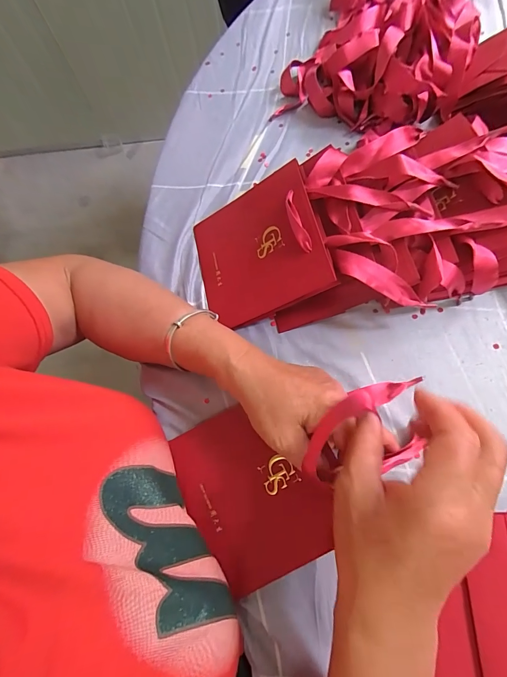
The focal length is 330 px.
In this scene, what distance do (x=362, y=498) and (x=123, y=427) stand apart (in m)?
0.178

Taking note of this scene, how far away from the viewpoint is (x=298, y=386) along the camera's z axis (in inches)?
9.63

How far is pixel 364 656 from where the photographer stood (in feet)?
0.552

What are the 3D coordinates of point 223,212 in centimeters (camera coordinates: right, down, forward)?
(-3.4, -14.2, 36.8)

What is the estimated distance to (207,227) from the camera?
1.238 ft

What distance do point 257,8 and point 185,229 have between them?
0.426m

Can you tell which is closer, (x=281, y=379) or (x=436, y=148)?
(x=281, y=379)

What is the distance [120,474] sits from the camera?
23.4 cm

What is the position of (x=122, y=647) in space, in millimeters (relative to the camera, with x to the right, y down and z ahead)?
(-71, 166, 176)

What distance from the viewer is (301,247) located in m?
0.297

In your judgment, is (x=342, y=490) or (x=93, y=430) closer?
(x=342, y=490)

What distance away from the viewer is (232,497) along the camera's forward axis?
28.4 centimetres

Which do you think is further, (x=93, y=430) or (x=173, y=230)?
(x=173, y=230)

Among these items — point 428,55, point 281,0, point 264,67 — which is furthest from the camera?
point 281,0

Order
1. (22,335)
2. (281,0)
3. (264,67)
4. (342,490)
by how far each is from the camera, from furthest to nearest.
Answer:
(281,0) → (264,67) → (22,335) → (342,490)

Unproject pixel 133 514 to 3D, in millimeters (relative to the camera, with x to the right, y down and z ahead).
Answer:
(-83, 121, 226)

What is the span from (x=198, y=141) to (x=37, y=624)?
48.5 centimetres

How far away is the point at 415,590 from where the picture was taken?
0.534 feet

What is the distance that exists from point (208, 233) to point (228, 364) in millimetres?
185

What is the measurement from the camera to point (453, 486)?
159 millimetres

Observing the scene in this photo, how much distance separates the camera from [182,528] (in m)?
0.248

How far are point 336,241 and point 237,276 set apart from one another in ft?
0.349

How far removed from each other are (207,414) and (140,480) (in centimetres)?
9.1
